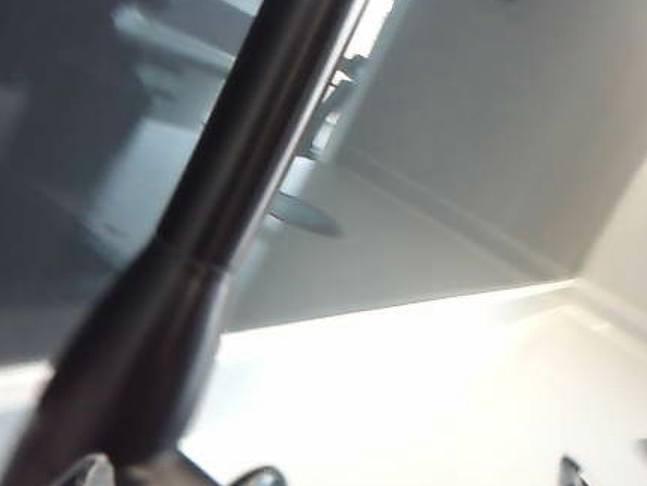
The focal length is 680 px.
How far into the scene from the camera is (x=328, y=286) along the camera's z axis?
46.6 cm

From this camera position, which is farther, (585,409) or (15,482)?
(585,409)

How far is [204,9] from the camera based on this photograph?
254 mm

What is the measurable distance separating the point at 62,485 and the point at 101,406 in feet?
0.304

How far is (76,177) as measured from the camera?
0.819 feet

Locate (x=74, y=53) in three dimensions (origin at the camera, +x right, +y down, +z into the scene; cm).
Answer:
(-7.8, -6.0, 22.3)

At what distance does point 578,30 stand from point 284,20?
0.521 metres

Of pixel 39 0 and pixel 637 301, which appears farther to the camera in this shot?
pixel 637 301

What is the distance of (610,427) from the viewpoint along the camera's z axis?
0.716 metres

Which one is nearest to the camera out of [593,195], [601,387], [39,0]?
[39,0]

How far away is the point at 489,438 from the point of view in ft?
1.778

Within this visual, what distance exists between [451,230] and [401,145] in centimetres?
17.4

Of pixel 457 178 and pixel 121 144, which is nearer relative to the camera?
pixel 121 144

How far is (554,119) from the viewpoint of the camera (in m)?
0.676

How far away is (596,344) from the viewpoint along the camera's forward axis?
3.578ft

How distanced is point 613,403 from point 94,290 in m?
0.700

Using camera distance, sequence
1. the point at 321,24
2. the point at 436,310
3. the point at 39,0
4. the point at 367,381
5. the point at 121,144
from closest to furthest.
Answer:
the point at 321,24 < the point at 39,0 < the point at 121,144 < the point at 367,381 < the point at 436,310

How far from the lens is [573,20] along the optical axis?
58.3cm

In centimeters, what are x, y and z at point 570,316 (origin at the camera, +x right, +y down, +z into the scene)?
(45.4, 13.5, 122.7)

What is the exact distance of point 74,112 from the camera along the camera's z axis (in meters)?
0.235

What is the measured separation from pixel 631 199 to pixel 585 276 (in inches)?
6.60

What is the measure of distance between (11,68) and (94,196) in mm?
62

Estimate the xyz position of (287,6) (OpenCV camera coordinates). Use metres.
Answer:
(-0.009, -0.058, 0.168)
